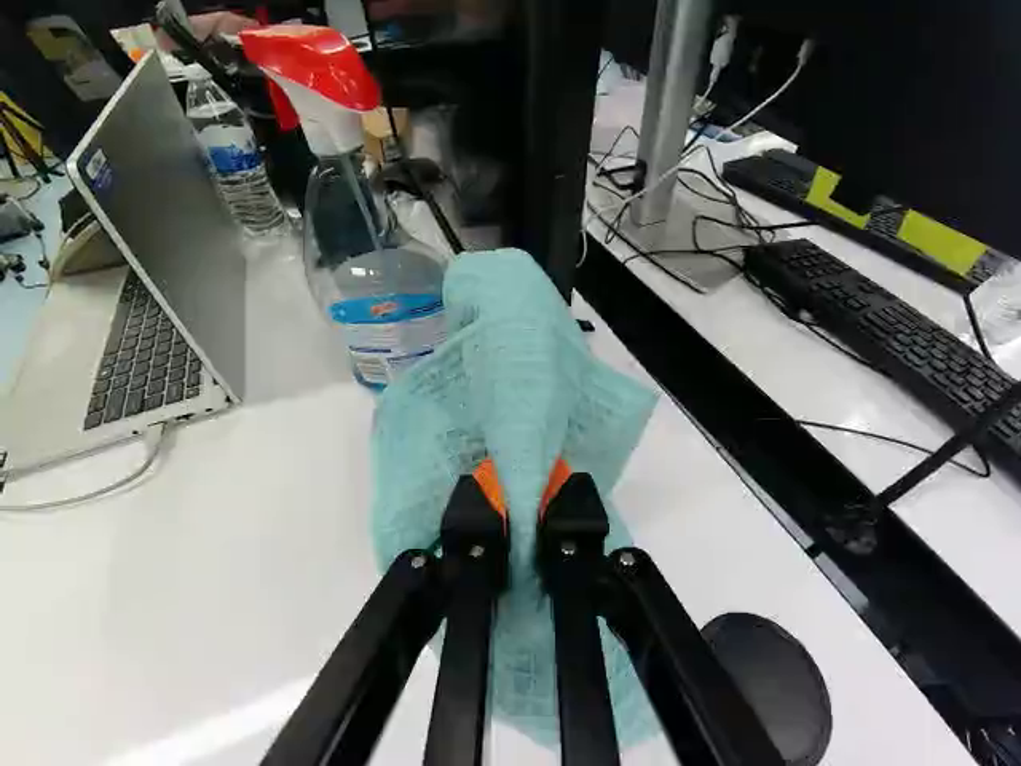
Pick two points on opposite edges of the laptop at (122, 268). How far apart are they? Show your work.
True size ~ 28.4 cm
Edge pixels: (122, 86), (122, 441)
Apparent size = 441 - 86 = 355 px
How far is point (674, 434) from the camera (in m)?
0.357
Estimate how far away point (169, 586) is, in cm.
27.1
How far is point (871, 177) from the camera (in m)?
0.360
